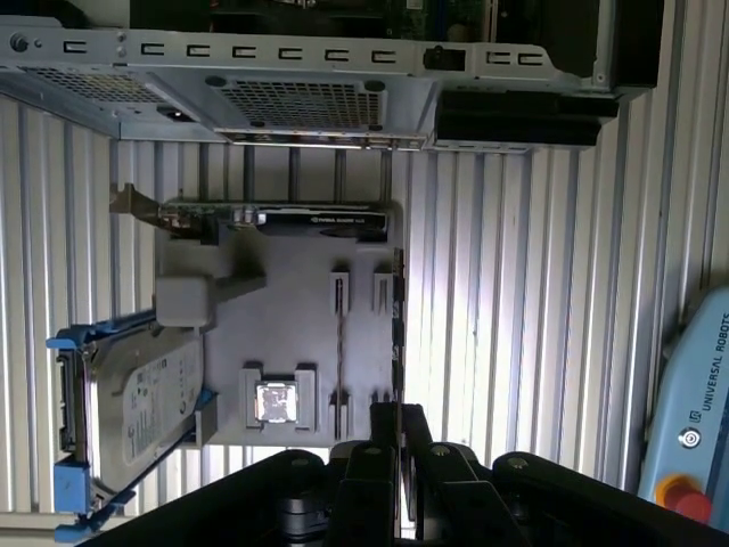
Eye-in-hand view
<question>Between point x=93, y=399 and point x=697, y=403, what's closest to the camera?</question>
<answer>point x=93, y=399</answer>
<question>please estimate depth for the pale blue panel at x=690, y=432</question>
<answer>about 35.9cm</answer>
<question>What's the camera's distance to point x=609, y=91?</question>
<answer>about 21.6cm</answer>
